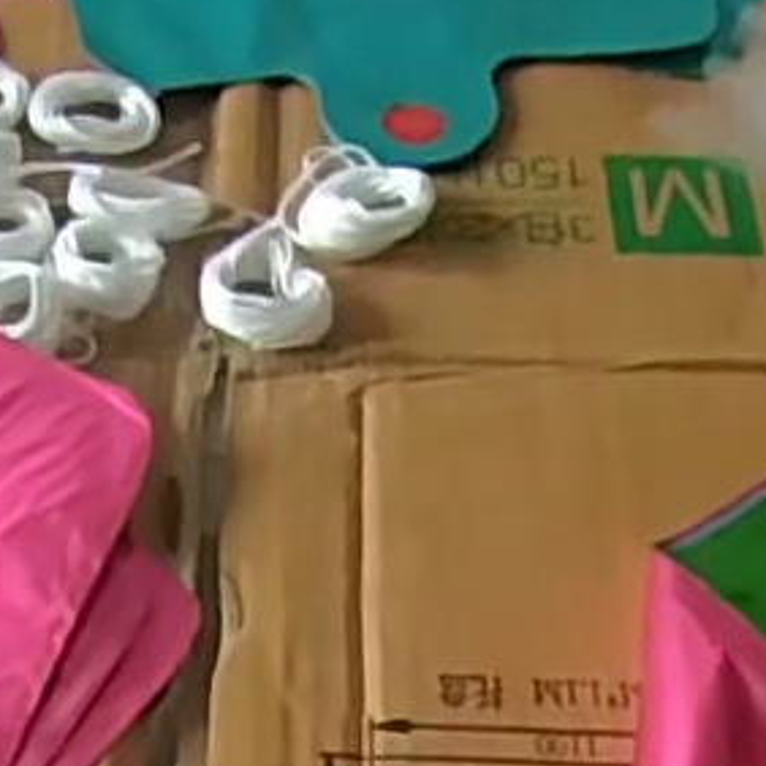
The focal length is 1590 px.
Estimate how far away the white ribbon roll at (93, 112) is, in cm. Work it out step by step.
Edge pixels: (27, 108), (161, 116)
Actual size ≈ 3.4 cm
Size in the image = √((161 − 27)² + (116 − 108)²) = 134 px
Depth = focal length × actual size / size in the image = 1590 × 3.4 / 134 = 40.3 cm
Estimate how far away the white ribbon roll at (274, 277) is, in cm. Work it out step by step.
Edge pixels: (198, 288), (331, 289)
Actual size ≈ 3.0 cm
Size in the image = √((331 − 198)² + (289 − 288)²) = 133 px
Depth = focal length × actual size / size in the image = 1590 × 3.0 / 133 = 35.9 cm
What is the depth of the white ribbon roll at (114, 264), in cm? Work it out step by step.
Edge pixels: (49, 249), (157, 288)
Actual size ≈ 2.7 cm
Size in the image = √((157 − 49)² + (288 − 249)²) = 115 px
Depth = focal length × actual size / size in the image = 1590 × 2.7 / 115 = 37.3 cm
